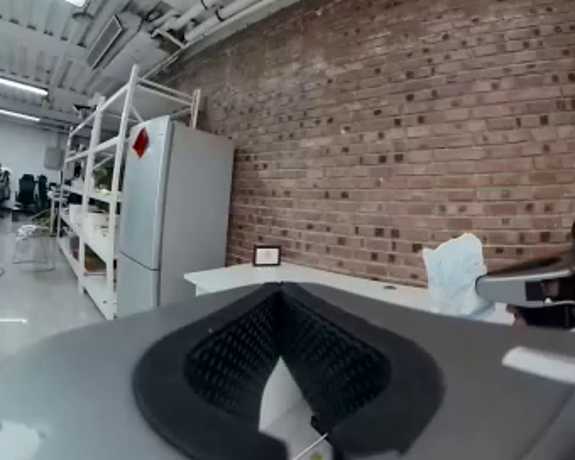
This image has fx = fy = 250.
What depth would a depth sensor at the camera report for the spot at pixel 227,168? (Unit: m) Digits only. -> 1.63
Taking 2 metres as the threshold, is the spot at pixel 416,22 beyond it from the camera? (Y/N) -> N
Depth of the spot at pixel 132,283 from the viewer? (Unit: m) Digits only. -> 1.42
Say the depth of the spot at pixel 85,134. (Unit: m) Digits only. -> 3.19
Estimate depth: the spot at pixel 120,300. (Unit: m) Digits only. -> 1.55
